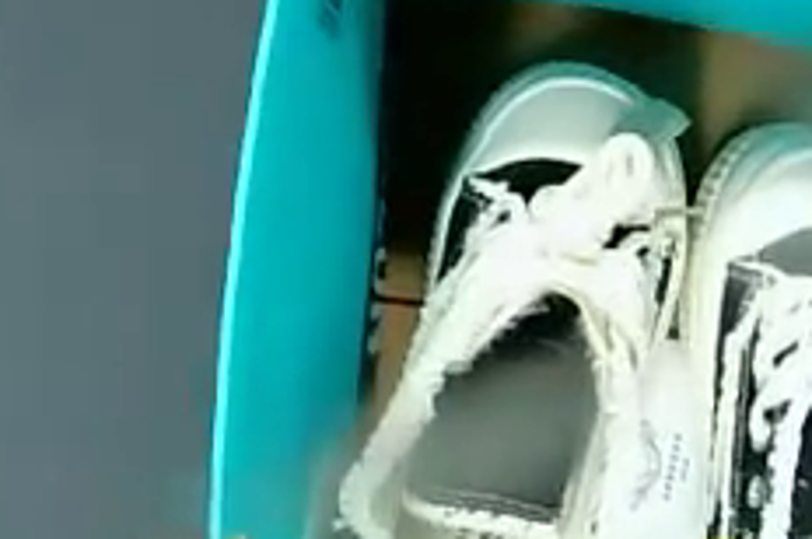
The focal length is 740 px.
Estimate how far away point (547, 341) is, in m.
0.246
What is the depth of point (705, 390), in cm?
28.5
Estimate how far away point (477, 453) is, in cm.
23.3
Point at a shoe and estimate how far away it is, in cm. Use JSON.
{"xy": [502, 453], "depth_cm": 23.5}
